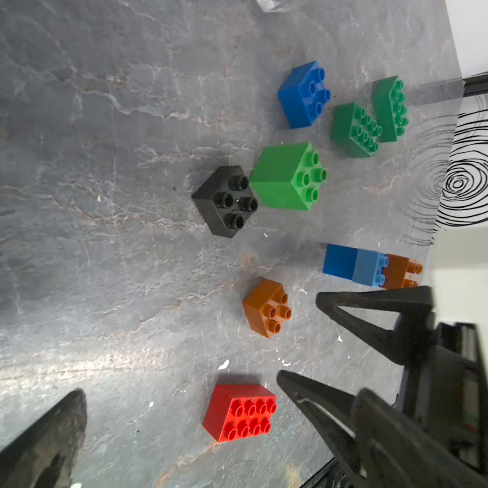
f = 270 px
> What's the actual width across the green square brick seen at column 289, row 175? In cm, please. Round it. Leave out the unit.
5
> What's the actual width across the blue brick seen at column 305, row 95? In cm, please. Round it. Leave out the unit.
4
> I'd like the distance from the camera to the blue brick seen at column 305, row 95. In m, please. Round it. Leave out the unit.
0.20
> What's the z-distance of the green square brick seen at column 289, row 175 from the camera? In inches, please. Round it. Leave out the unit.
7
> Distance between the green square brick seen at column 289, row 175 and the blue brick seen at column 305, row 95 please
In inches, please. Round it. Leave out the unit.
3
